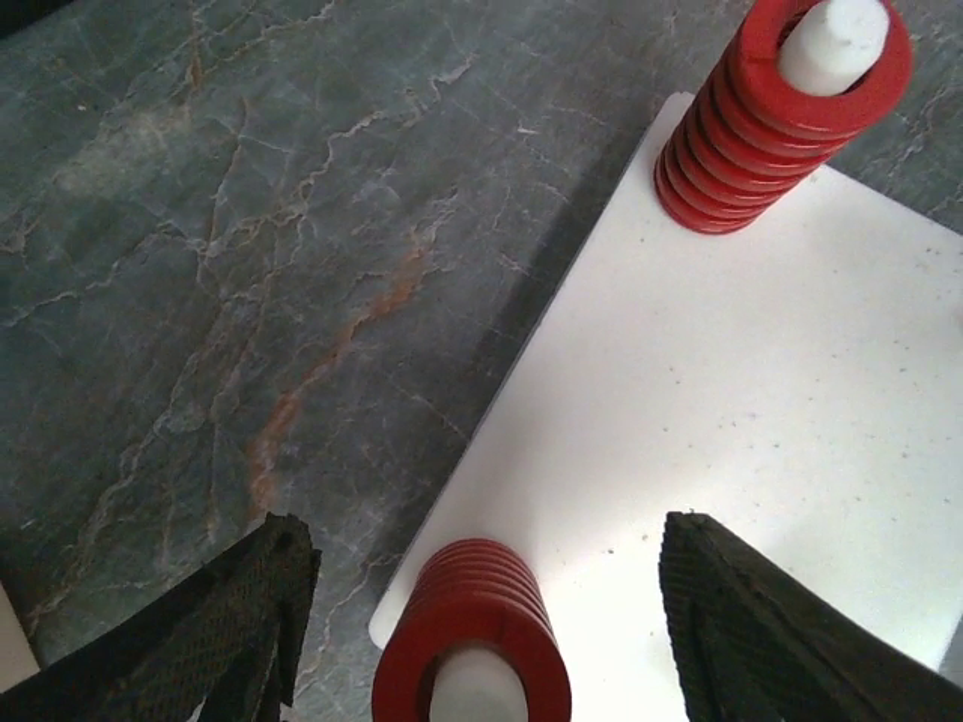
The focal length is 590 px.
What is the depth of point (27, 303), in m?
0.159
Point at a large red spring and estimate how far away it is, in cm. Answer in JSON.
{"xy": [750, 136], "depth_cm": 10.9}
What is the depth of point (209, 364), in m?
0.157
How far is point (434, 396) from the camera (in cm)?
15.6
